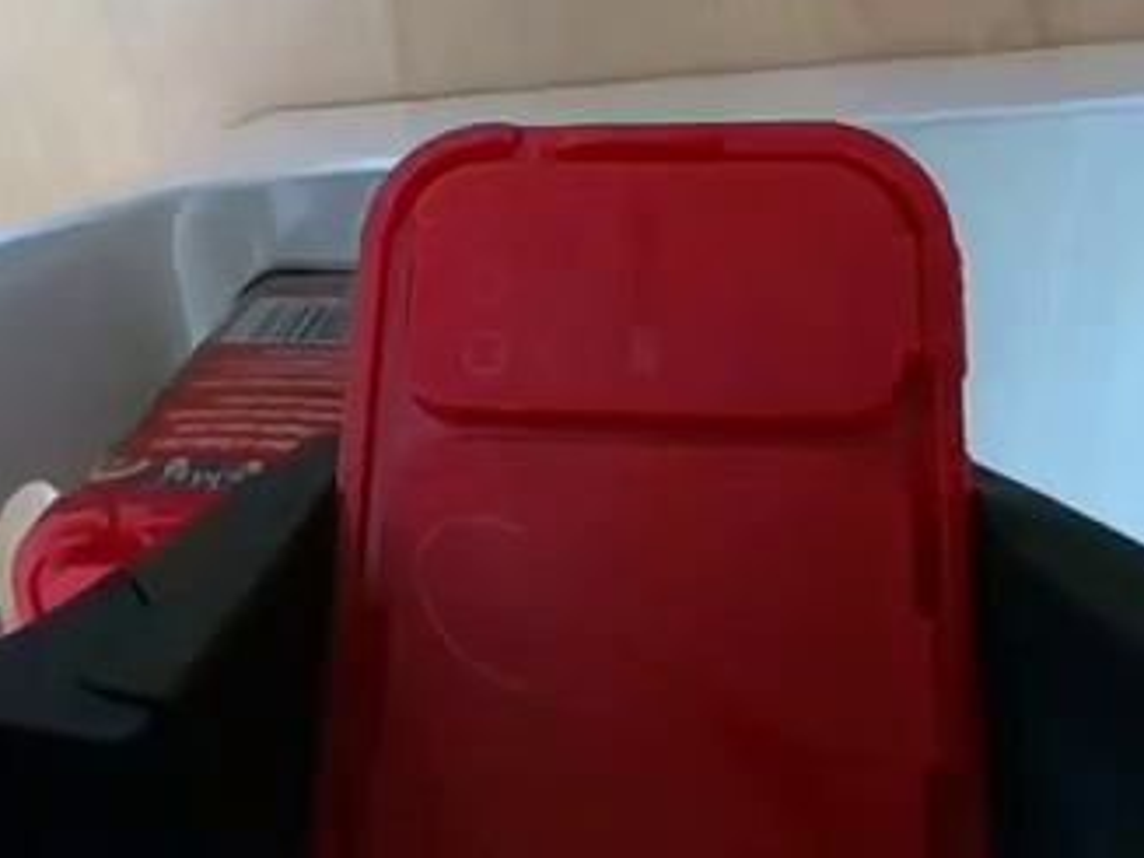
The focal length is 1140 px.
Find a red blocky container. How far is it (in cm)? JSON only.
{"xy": [659, 726], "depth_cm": 7.9}
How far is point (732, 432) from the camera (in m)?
0.082
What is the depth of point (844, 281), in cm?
8.4
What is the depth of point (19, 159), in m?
0.189
